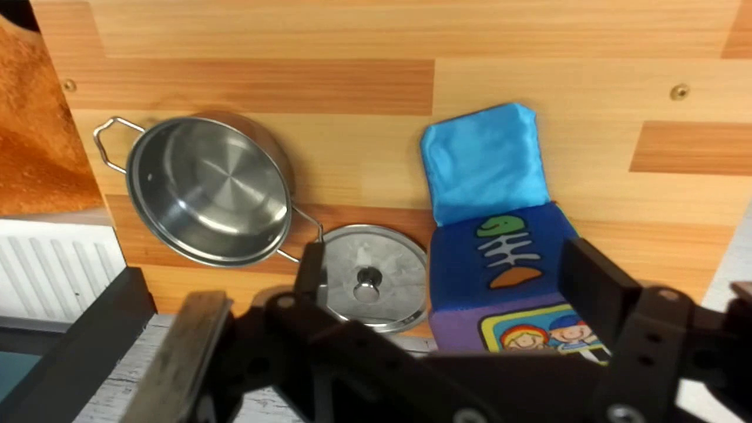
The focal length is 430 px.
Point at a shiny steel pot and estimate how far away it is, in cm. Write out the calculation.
Pixel: (210, 183)
Opposite edges: (147, 226), (276, 142)
Size in the image = sqrt((276 - 147)^2 + (226 - 142)^2) = 154 px
Actual size: about 10.2 cm
Depth = focal length * actual size / size in the image = 430 * 10.2 / 154 = 28.5 cm
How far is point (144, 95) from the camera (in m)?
0.274
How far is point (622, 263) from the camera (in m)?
0.277
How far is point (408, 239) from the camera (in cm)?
29.0
